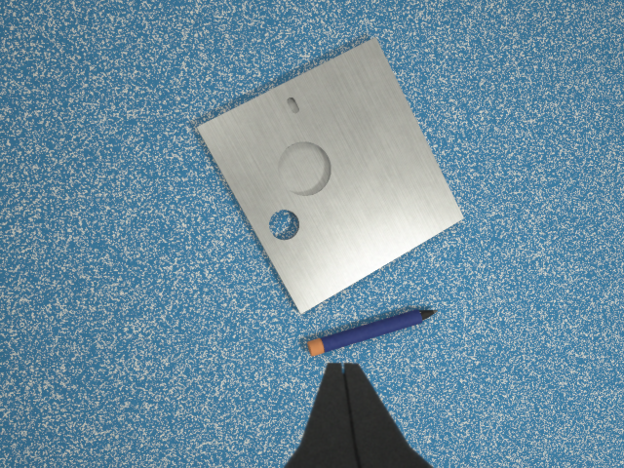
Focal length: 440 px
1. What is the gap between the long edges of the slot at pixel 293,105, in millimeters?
8
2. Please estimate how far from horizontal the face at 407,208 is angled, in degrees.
0
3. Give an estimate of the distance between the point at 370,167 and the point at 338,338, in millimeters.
175
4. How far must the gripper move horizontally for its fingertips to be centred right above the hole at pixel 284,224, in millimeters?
38
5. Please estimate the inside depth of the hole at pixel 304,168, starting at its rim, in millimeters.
9
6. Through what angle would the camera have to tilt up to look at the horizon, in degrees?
79
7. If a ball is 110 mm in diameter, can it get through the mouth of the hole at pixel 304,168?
No
